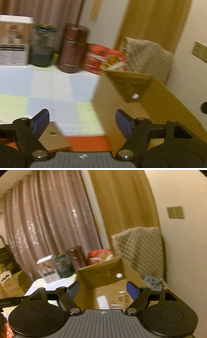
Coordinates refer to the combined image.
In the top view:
Straight-line distance, the open cardboard box at (145,100) to the white carton at (13,40)?
A) 322 mm
B) 548 mm
C) 111 mm
D) 189 mm
B
Work out how far the open cardboard box at (145,100) is from the camera's viewpoint.
A) 818 mm
B) 547 mm
C) 365 mm
B
depth of the white carton at (13,40)
A) 445 mm
B) 838 mm
A
Estimate the real-world distance between the surface at (136,22) and the surface at (56,93).
A) 1202 mm
B) 559 mm
B
What distance is the surface at (173,125) from the camera at?
A) 90 mm
B) 198 mm
C) 41 mm
A
Can you measure the surface at (1,82) to the surface at (173,125)?
A) 1784 mm
B) 495 mm
C) 3387 mm
D) 940 mm
B
Guess how far the surface at (35,102) is from the lens.
A) 1293 mm
B) 716 mm
C) 396 mm
D) 2337 mm
C
Less than 200 mm from the camera: is that where the surface at (1,82) is?
A) No
B) Yes
A
